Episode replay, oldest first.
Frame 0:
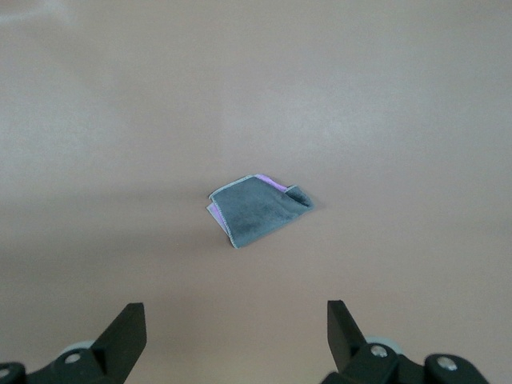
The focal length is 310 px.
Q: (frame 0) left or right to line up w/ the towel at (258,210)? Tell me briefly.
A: Right!
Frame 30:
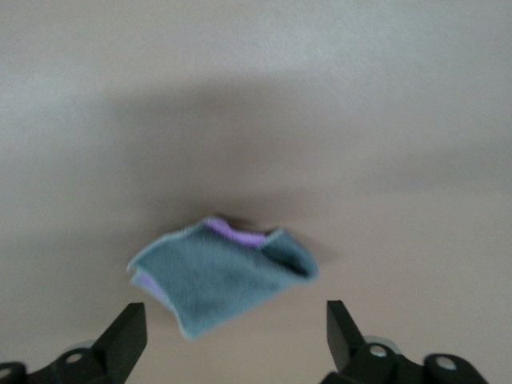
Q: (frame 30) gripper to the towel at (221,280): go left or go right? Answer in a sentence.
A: Pretty sure it's left.
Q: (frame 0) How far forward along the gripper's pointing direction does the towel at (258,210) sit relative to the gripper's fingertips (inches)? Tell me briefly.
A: Approx. 17.4 inches.
